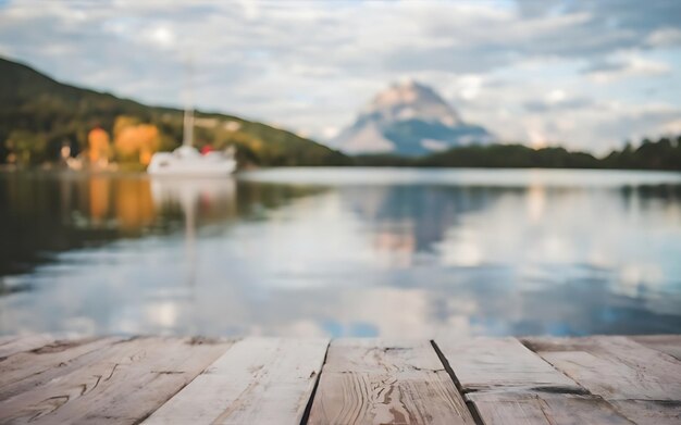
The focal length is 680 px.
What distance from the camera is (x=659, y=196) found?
41.7m

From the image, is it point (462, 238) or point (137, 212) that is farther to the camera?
point (137, 212)

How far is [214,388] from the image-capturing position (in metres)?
1.90

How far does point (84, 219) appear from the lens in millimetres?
22750

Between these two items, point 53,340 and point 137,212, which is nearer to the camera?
point 53,340

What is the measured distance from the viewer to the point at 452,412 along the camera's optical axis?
68.4 inches

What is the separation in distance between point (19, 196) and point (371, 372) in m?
38.1

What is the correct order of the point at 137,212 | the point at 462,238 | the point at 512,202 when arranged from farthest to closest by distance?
the point at 512,202
the point at 137,212
the point at 462,238

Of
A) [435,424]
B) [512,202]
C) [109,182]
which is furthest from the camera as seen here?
[109,182]

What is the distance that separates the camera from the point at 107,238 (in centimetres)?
1712

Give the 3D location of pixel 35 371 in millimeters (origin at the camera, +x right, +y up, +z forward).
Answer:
(-962, -501, 2146)

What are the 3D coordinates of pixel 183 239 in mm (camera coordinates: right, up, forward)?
(-3948, -683, 17109)

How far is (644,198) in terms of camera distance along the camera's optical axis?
39.0 meters

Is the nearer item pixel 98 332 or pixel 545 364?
pixel 545 364

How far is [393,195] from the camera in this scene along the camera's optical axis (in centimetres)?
4325

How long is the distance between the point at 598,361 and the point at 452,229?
58.9 feet

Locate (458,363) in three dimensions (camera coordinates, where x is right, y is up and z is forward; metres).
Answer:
(0.37, -0.48, 2.16)

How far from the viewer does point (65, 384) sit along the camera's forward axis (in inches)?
78.6

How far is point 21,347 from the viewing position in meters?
2.41

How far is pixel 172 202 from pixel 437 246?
2121cm

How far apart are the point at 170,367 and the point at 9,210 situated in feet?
86.2

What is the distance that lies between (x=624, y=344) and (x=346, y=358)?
105 centimetres

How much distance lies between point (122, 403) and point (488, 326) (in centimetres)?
633
